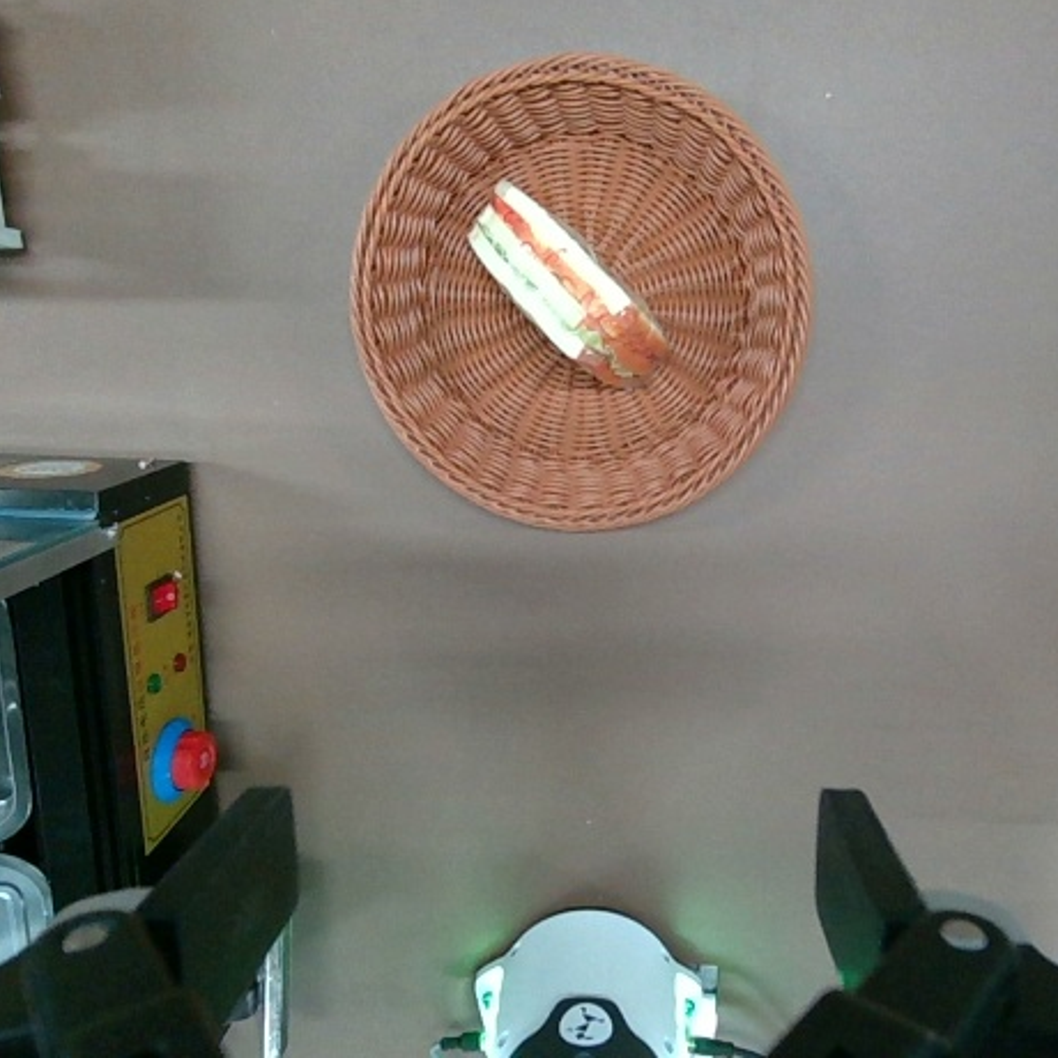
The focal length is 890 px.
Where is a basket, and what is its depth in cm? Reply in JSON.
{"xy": [440, 392], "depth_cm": 61.5}
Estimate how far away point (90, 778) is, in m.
0.561
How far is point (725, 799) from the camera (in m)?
0.711
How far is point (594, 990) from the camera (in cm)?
64.5
